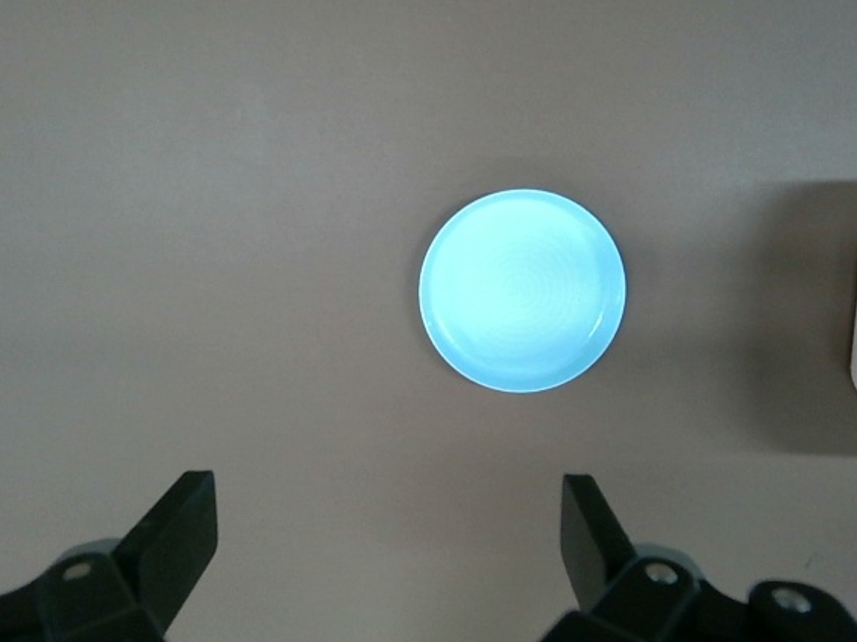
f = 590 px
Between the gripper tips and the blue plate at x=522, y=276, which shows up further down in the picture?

the gripper tips

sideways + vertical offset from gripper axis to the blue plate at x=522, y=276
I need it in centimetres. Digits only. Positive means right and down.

(+9.9, -3.6)

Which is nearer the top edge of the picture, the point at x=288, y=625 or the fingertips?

the fingertips

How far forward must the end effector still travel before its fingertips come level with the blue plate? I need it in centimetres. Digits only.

37.8

